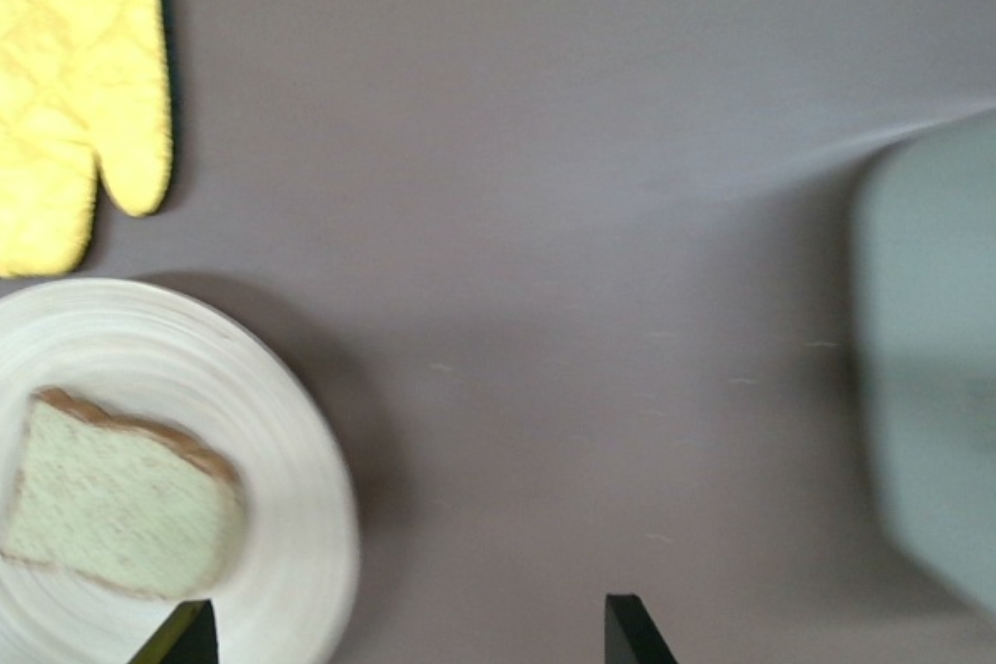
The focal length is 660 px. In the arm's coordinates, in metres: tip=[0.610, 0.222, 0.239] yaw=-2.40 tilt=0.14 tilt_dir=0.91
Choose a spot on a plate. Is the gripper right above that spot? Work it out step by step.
Plate: pixel (290, 520)
Where the gripper would land: (486, 415)
Gap right in the picture ≈ -0.116 m
Gap up in the picture ≈ -0.061 m
Picture right, in the arm's axes = (cos(yaw), sin(yaw)) = (cos(-2.40), sin(-2.40)) = (-0.737, -0.675)
Picture up, in the arm's axes = (-sin(yaw), cos(yaw)) = (0.675, -0.737)
Move = gap right · picture right + gap up · picture up = -0.116 · (-0.737, -0.675) + (-0.061) · (0.675, -0.737) = (0.044, 0.123) m
Goal = tip + move = (0.610, 0.222) + (0.044, 0.123) = (0.654, 0.345) m
Distance to move = √(0.044² + 0.123²) = 0.131 m
Lined up (within 0.02 m)? 0.131 ≥ 0.02, so no
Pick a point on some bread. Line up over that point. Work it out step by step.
Bread: pixel (120, 503)
Where the gripper would land: (486, 415)
Gap right in the picture ≈ -0.220 m
Gap up in the picture ≈ -0.052 m
Picture right, in the arm's axes = (cos(yaw), sin(yaw)) = (cos(-2.40), sin(-2.40)) = (-0.737, -0.675)
Picture up, in the arm's axes = (-sin(yaw), cos(yaw)) = (0.675, -0.737)
Move = gap right · picture right + gap up · picture up = -0.220 · (-0.737, -0.675) + (-0.052) · (0.675, -0.737) = (0.127, 0.187) m
Goal = tip + move = (0.610, 0.222) + (0.127, 0.187) = (0.737, 0.409) m
Distance to move = √(0.127² + 0.187²) = 0.226 m
Lined up already (within 0.02 m)? 0.226 ≥ 0.02, so no
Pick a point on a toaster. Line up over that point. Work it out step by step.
Toaster: pixel (930, 383)
Where the gripper would land: (486, 415)
Gap right in the picture ≈ 0.225 m
Gap up in the picture ≈ 0.027 m
Picture right, in the arm's axes = (cos(yaw), sin(yaw)) = (cos(-2.40), sin(-2.40)) = (-0.737, -0.675)
Picture up, in the arm's axes = (-sin(yaw), cos(yaw)) = (0.675, -0.737)
Move = gap right · picture right + gap up · picture up = 0.225 · (-0.737, -0.675) + 0.027 · (0.675, -0.737) = (-0.148, -0.172) m
Goal = tip + move = (0.610, 0.222) + (-0.148, -0.172) = (0.462, 0.050) m
Distance to move = √((-0.148)² + (-0.172)²) = 0.227 m
Lined up already (within 0.02 m)? 0.227 ≥ 0.02, so no
